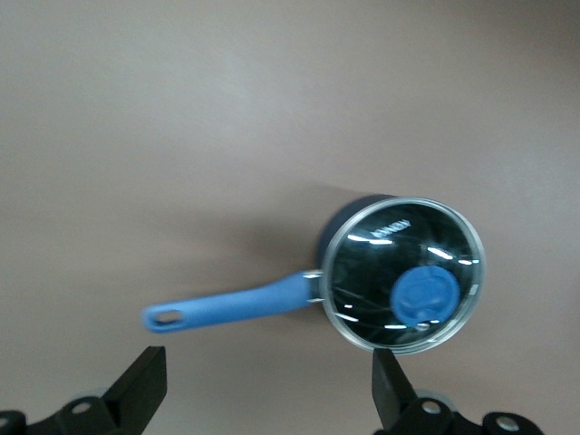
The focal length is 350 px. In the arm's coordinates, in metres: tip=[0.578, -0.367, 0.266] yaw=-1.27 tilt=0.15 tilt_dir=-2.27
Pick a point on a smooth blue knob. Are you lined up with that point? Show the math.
Smooth blue knob: pixel (423, 294)
Spot straight below the gripper: (265, 225)
Offset right in the image ~ 0.143 m
Offset up in the image ~ -0.042 m
Image right, in the arm's axes = (cos(yaw), sin(yaw)) = (cos(-1.27), sin(-1.27)) = (0.296, -0.955)
Image up, in the arm's axes = (-sin(yaw), cos(yaw)) = (0.955, 0.296)
Move = offset right * image right + offset up * image up = 0.143 * (0.296, -0.955) + (-0.042) * (0.955, 0.296) = (0.002, -0.149) m
New position = tip + move = (0.578, -0.367) + (0.002, -0.149) = (0.580, -0.516) m
Length of the move = sqrt(0.002**2 + (-0.149)**2) = 0.149 m
Lined up (within 0.02 m)? 0.149 >= 0.02, so no
